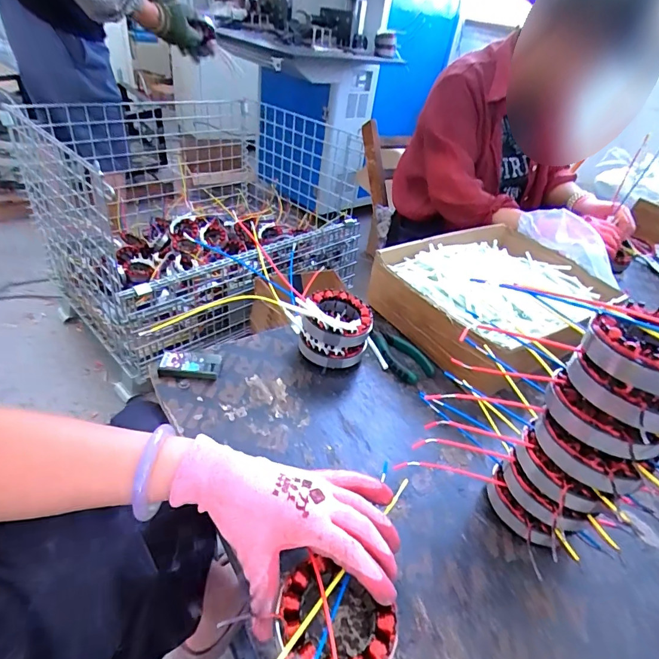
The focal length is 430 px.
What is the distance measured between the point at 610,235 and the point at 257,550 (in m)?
0.87

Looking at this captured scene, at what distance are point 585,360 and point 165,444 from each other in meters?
0.31

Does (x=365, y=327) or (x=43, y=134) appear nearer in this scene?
(x=365, y=327)

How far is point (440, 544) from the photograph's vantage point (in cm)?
38.4

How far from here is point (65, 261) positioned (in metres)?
1.31

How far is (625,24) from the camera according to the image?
2.549 feet

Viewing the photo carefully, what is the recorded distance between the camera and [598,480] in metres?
0.31

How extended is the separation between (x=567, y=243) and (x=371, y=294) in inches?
13.54

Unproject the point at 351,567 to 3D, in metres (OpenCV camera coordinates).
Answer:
(0.016, 0.167, 0.300)

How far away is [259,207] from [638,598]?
5.188 ft

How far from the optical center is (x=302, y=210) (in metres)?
1.59

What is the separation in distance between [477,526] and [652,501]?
21.0cm

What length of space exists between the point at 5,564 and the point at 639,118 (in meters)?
1.99

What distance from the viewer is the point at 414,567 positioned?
36.4cm

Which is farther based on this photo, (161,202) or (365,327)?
(161,202)

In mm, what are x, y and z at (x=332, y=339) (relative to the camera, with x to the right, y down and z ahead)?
(4, 11, 499)

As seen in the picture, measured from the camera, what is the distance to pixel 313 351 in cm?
52.6

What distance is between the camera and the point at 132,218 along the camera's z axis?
1.56 m

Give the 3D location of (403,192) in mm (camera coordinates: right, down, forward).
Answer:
(193, -358, 1108)

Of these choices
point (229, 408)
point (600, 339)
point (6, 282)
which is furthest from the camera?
point (6, 282)

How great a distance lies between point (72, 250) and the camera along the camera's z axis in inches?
48.81

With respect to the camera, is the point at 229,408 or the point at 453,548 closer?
the point at 453,548

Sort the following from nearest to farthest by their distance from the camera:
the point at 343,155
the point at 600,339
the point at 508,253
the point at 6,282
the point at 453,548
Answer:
the point at 600,339, the point at 453,548, the point at 508,253, the point at 343,155, the point at 6,282
